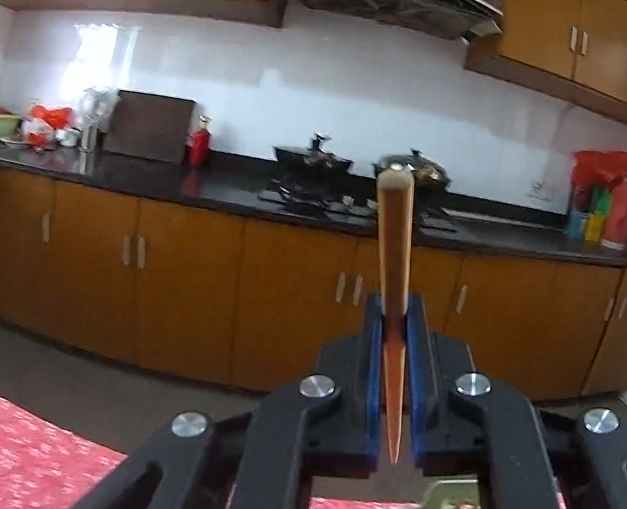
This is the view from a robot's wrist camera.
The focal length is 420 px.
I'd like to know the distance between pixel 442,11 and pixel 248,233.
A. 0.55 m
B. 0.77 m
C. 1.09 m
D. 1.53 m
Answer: C
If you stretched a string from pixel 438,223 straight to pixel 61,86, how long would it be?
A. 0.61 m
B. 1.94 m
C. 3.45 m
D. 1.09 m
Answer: B
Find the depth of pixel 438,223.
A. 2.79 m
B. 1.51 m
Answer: B
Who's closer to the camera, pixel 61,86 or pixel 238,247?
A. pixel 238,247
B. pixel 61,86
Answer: A
